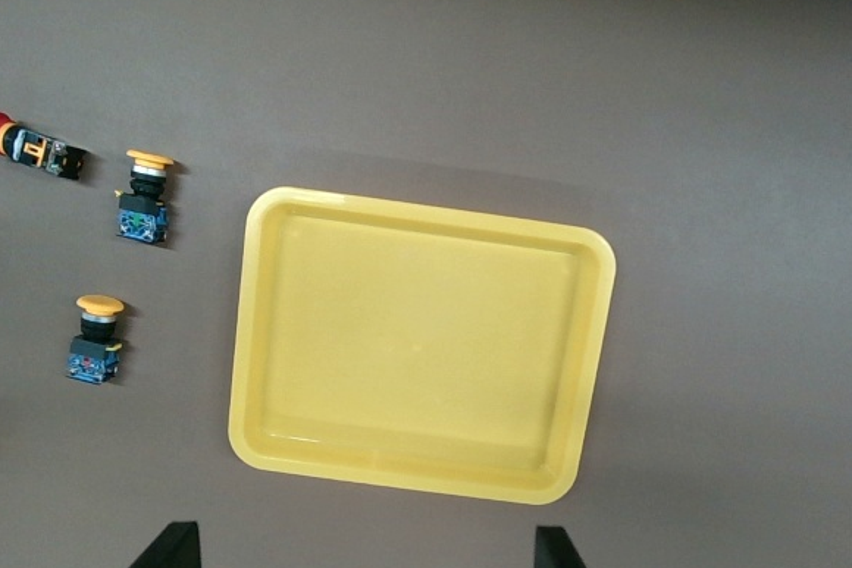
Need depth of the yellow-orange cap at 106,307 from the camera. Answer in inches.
20.6
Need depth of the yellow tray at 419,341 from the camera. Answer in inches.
21.6
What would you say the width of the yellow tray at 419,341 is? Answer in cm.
33.3
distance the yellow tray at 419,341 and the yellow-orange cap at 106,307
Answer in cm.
29.2
